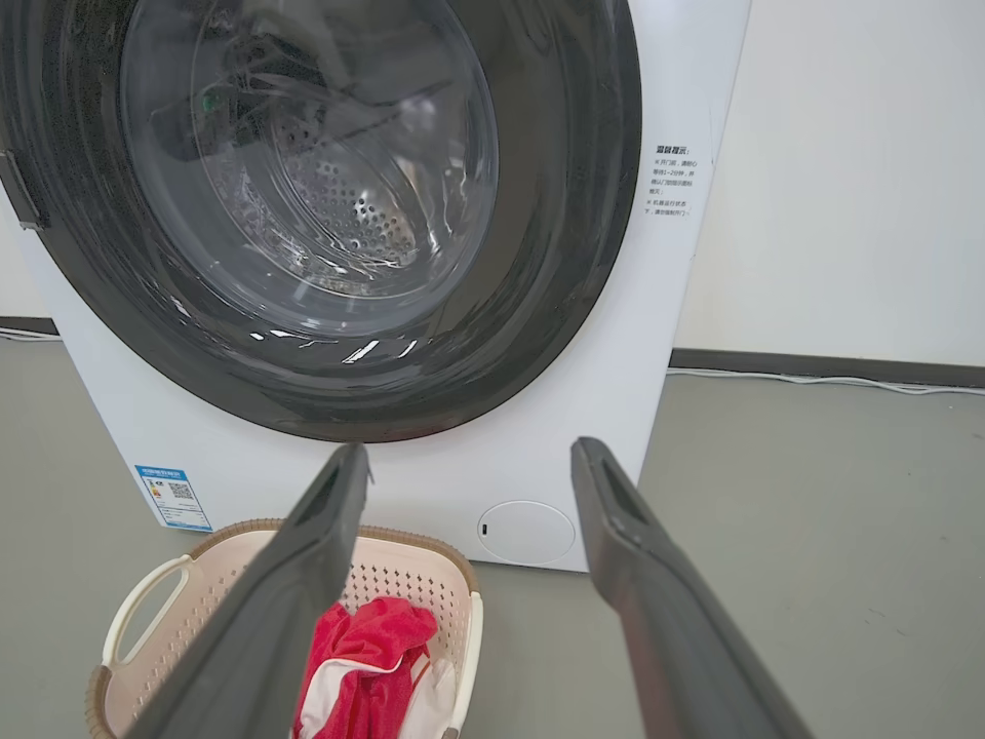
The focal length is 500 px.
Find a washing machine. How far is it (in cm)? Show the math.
Pixel: (359, 196)
Opposite edges: (38, 285), (684, 285)
Apparent size = 684 - 38 = 646 px
True size ≈ 62.6 cm
Distance = focal length · true size / apparent size = 500 · 62.6 / 646 = 48.5 cm
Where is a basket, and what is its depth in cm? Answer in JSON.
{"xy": [408, 566], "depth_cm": 54.4}
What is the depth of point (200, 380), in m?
0.507
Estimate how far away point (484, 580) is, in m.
0.669
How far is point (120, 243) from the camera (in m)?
0.446
